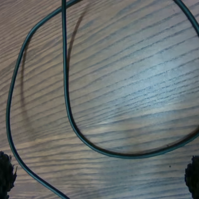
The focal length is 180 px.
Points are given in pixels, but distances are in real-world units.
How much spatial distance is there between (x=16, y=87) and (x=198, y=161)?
241 mm

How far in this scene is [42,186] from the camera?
23.9 centimetres

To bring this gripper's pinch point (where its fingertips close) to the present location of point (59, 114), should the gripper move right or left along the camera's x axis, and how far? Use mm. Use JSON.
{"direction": "left", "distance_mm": 52}

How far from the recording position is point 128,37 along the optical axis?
195 millimetres

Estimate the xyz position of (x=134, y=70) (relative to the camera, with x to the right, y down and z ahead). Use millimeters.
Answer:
(38, -31, 192)

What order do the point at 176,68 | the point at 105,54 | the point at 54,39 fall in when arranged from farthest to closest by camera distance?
the point at 54,39, the point at 105,54, the point at 176,68

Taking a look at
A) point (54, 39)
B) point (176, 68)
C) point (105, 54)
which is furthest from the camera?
point (54, 39)

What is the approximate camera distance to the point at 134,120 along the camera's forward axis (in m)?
0.192

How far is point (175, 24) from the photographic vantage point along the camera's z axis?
17.6cm

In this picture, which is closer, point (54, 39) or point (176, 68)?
point (176, 68)

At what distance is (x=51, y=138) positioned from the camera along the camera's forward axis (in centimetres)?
23.4

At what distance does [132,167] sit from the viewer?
0.193 m

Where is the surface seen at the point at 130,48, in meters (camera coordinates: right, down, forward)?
(0.034, -0.056, 0.194)

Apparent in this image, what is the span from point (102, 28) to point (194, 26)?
0.317 feet

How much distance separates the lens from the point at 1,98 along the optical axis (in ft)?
0.877

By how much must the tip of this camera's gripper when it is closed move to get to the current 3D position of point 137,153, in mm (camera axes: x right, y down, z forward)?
(38, 23, 97)

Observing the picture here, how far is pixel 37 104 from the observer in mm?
242

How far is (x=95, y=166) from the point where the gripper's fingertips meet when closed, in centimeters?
12.3

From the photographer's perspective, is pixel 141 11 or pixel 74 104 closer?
pixel 141 11

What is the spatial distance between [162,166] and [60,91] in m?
0.146

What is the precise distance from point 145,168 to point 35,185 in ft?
0.498

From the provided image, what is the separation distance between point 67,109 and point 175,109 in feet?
0.405

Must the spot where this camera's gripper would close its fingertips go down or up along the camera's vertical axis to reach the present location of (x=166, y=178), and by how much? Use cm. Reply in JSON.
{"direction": "down", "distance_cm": 4.6}

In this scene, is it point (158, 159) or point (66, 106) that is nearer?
point (158, 159)

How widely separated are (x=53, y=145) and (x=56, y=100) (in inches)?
2.28

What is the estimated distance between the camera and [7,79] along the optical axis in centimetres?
26.3

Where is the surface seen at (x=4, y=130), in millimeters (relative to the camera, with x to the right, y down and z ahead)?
(-138, 45, 265)
